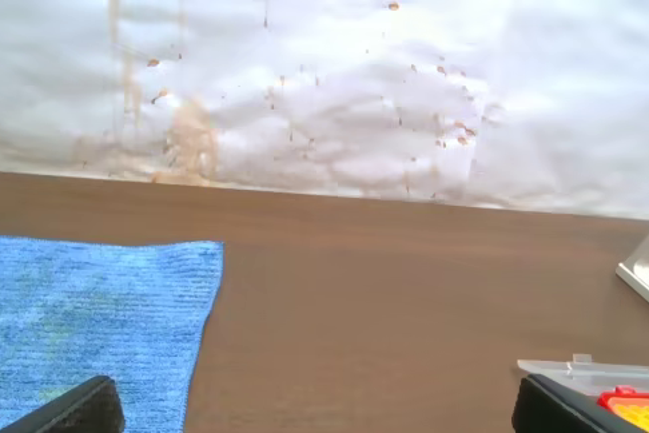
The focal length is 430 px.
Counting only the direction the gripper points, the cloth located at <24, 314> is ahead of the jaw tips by 0.20m.
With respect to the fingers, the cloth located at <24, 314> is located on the left.
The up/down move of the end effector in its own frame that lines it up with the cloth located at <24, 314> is 0.13m down.
